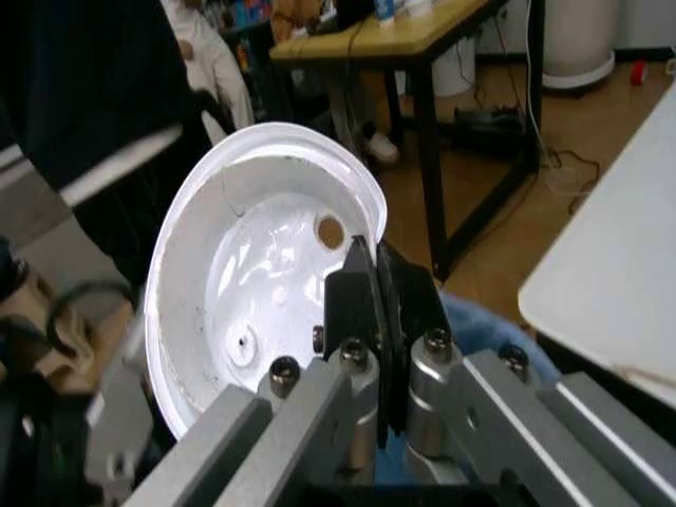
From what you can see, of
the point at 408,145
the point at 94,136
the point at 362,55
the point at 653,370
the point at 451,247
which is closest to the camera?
the point at 653,370

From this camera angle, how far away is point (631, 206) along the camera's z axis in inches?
12.79

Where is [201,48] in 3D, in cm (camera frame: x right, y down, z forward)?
(-84.1, -96.7, 211.2)

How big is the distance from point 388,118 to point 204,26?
127.8 centimetres

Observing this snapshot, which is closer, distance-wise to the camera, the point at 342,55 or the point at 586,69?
the point at 342,55

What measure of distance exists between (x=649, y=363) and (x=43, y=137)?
30.43 inches

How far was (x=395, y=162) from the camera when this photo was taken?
221.5cm

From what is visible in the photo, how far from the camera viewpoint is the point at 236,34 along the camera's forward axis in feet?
7.882

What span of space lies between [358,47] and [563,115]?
1.445 m

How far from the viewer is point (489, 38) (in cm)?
258.5

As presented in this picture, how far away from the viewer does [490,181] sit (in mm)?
1757

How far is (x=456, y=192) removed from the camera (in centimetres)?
178.8

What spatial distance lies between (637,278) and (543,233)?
1328mm

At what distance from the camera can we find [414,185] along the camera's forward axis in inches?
78.08

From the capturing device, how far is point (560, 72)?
198.9 cm

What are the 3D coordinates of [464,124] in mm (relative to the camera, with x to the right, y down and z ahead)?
(718, -552, 1914)

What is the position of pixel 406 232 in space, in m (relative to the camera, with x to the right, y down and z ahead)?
(0.352, -0.085, 1.729)

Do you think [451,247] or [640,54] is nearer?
[451,247]

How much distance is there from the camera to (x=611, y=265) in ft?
0.954

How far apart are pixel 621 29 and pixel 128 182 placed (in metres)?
2.641

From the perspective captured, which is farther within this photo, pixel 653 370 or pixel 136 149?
pixel 136 149

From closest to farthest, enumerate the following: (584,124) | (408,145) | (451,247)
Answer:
(451,247) < (584,124) < (408,145)

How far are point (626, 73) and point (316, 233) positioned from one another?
8.732ft
